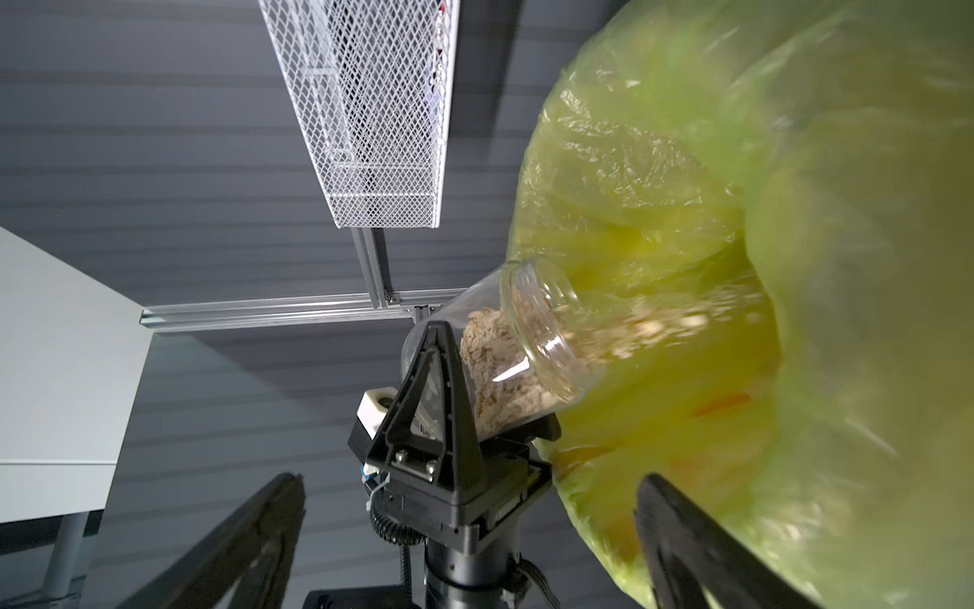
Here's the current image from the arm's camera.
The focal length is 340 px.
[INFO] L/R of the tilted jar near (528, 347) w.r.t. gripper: Right
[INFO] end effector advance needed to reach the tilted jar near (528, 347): 3.0 in
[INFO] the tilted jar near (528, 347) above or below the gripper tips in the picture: Above
